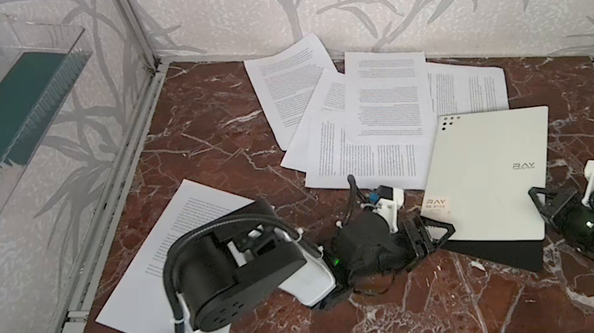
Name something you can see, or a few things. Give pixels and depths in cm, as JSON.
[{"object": "printed sheet under pile", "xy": [325, 95], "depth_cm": 115.9}, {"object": "printed sheet", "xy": [286, 74], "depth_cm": 121.5}, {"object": "printed sheet", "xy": [385, 94], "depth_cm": 116.3}]
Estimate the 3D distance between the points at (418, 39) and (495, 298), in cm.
65.2
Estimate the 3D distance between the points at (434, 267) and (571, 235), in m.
0.26
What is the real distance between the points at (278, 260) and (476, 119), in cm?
72.5
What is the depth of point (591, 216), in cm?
73.5
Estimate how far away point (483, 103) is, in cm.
114.8
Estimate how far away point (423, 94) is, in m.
1.16
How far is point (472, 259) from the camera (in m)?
0.90
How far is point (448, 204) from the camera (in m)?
0.93
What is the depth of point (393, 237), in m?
0.81
